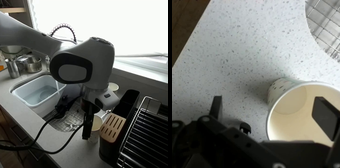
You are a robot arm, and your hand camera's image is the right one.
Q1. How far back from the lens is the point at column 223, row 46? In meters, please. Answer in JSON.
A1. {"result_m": 0.264}

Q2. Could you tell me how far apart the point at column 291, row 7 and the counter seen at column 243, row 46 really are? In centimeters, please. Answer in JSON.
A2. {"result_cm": 9.0}

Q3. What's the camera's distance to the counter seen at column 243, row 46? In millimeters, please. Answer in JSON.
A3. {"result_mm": 265}

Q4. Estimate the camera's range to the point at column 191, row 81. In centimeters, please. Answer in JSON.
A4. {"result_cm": 27.2}

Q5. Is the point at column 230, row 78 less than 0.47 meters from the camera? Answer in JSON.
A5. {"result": true}

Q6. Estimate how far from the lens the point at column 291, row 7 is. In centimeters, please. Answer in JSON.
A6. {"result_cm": 25.8}

